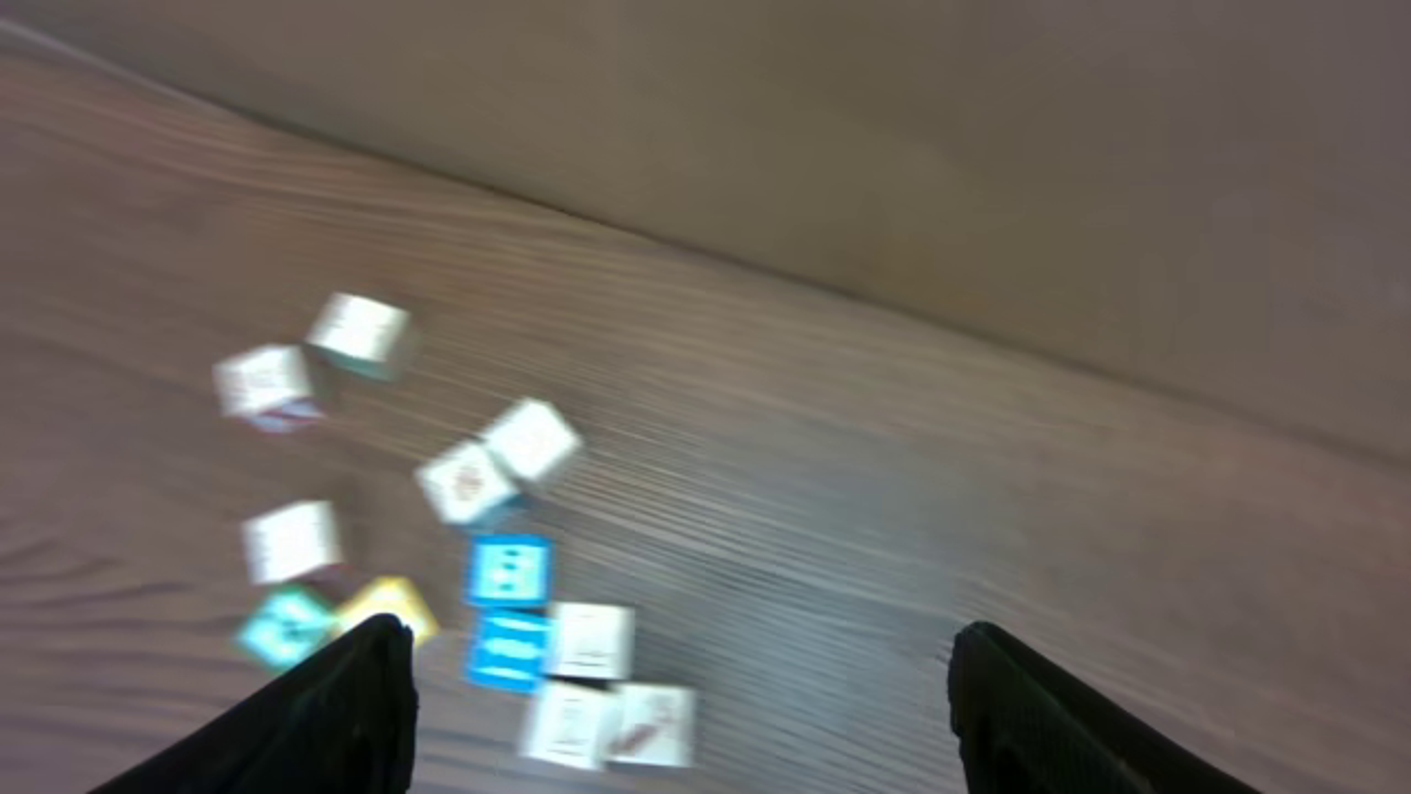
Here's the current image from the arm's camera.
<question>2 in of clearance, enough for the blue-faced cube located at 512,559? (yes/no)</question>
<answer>Yes</answer>
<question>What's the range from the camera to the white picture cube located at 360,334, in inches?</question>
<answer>I'd say 13.9 in.</answer>
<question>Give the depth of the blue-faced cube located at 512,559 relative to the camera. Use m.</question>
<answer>I'd say 0.312 m.</answer>
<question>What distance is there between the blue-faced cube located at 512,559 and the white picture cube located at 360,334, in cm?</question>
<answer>About 14.0 cm.</answer>
